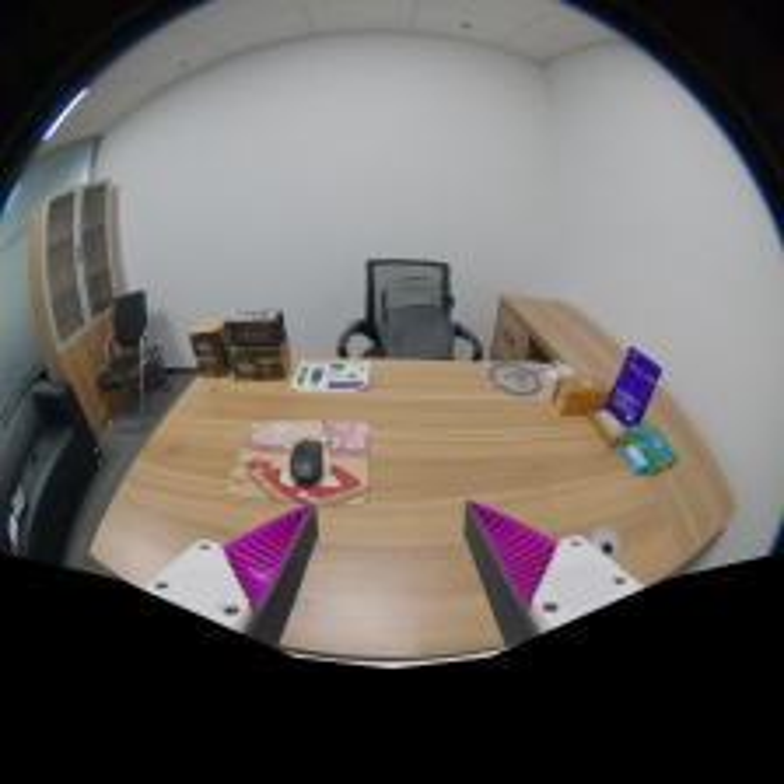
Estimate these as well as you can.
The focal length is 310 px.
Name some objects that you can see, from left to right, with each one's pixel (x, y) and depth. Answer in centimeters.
- small brown box: [208, 337]; 69.8 cm
- small brown box: [250, 362]; 73.7 cm
- dark brown cardboard box: [267, 327]; 69.3 cm
- black computer mouse: [306, 460]; 51.4 cm
- black chair: [407, 306]; 137.8 cm
- wooden cabinet: [512, 341]; 138.0 cm
- small brown box: [582, 393]; 64.9 cm
- small brown box: [603, 421]; 62.0 cm
- purple box: [638, 376]; 59.1 cm

